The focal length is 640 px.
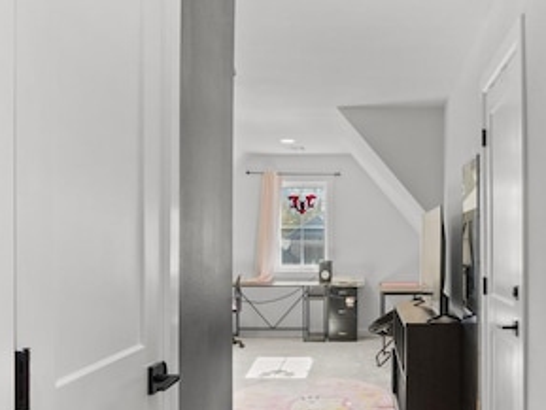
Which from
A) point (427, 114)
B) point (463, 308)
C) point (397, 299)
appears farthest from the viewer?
point (397, 299)

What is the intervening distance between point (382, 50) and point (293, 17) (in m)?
0.70

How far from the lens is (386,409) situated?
4.42 metres

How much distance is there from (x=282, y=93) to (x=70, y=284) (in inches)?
161

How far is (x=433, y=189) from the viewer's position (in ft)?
17.5

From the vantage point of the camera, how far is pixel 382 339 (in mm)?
7111

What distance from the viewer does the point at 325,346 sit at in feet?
23.2

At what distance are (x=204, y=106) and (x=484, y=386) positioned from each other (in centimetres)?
201

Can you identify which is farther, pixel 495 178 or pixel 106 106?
pixel 495 178

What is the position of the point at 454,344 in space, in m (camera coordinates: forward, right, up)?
(3.73, 1.11, -0.85)

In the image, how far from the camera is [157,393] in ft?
4.89

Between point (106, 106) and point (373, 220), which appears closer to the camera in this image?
point (106, 106)

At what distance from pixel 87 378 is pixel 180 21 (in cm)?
93

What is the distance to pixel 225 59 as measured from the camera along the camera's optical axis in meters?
2.22

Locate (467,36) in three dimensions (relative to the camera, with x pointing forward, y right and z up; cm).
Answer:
(350, 109, 93)

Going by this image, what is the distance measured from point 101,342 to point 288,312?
22.5 ft

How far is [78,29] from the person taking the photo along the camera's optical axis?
1157 mm

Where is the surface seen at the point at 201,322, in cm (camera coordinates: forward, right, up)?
(189, -20, -34)

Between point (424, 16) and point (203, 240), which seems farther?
point (424, 16)

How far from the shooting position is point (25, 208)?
962mm

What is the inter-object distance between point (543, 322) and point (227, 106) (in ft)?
4.20

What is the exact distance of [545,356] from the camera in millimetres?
1945

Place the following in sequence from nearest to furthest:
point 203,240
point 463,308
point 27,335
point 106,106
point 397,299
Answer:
point 27,335, point 106,106, point 203,240, point 463,308, point 397,299
